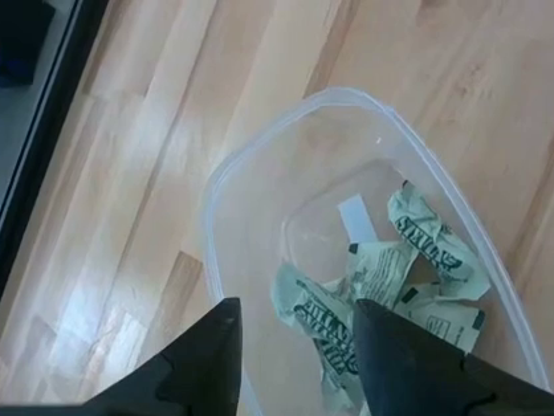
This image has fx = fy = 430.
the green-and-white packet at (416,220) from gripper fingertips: 0.078m
